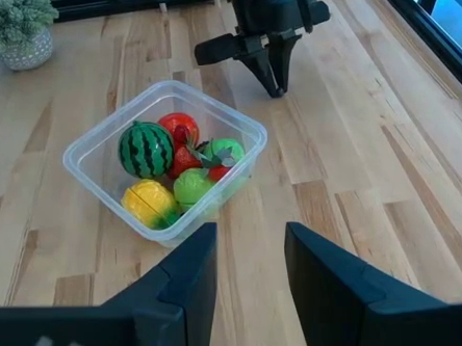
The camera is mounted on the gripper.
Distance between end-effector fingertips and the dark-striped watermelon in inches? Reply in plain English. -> The fingertips are 11.1 in from the dark-striped watermelon.
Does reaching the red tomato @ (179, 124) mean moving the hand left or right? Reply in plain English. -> Easy: left.
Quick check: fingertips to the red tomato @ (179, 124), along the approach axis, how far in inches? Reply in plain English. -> I'd say 11.7 in.
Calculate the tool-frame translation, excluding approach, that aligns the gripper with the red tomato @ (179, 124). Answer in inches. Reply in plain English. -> Shift 2.5 in left and 1.0 in down.
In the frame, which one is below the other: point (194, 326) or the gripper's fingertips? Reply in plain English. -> In the frame, point (194, 326) is below the gripper's fingertips.
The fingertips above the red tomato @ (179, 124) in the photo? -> No.
